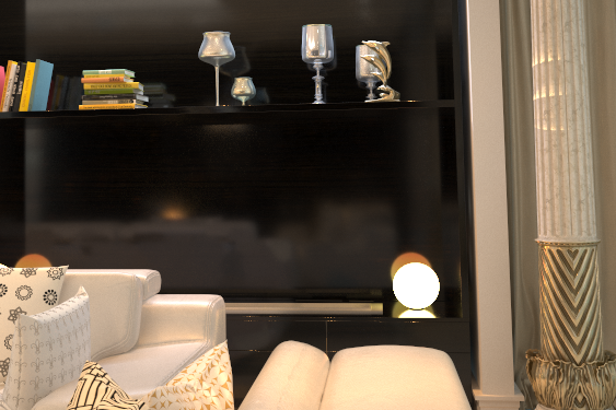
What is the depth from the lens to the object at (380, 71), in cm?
451.0
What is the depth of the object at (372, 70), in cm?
475.9
